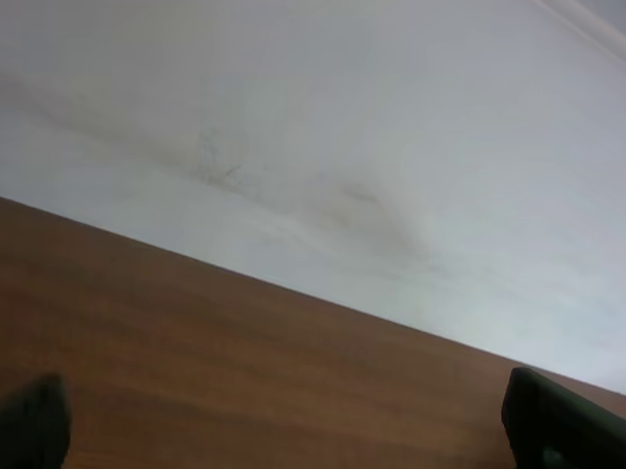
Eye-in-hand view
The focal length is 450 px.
From the lens, the pale wall near column 328, row 125 is about 350 millimeters away.
Of the two, the point at column 578, row 305 and the point at column 619, row 244, the one nearest the camera is the point at column 619, row 244.
The direct distance between the point at column 623, row 410 and the pale wall near column 328, row 125 works out to 749 millimeters.
The Euclidean distance from the point at column 578, row 305 to the point at column 215, row 295 measures 437 millimeters.
Of the point at column 482, row 365 and the point at column 623, row 410, the camera is closer to the point at column 482, row 365.
As the crow flies, the point at column 482, row 365 to the point at column 157, row 144 is 518 millimeters.
From the lens, the point at column 157, row 144 is about 362 millimeters away.
